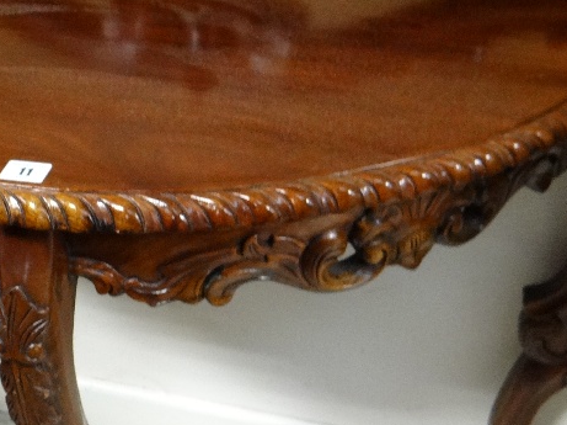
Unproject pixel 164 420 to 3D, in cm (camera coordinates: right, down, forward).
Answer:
(-17, 30, 123)

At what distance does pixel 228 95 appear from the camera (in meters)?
0.62

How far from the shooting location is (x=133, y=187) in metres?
0.52

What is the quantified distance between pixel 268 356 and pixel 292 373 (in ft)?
0.14

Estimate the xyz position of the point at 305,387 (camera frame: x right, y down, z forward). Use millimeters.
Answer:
(29, 235, 1154)

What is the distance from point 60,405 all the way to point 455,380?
0.62 meters

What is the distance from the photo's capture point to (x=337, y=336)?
1095 mm

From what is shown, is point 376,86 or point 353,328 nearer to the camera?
point 376,86

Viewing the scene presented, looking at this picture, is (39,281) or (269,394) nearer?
(39,281)

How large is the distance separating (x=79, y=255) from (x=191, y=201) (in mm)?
113

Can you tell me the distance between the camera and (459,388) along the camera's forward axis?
1111 mm

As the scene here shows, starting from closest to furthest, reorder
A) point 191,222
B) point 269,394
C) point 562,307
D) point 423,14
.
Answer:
point 191,222 < point 423,14 < point 562,307 < point 269,394

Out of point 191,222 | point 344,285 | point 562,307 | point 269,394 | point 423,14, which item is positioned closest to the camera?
point 191,222

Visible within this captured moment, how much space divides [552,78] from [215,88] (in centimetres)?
24

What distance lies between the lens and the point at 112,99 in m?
0.61

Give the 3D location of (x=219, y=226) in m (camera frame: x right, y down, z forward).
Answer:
(-0.04, 0.01, 0.52)

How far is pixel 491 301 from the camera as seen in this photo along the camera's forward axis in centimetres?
103

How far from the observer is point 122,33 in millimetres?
701

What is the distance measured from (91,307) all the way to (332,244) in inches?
25.2

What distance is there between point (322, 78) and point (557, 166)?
0.20m

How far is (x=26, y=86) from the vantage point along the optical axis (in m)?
0.62

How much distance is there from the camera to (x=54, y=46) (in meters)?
0.68
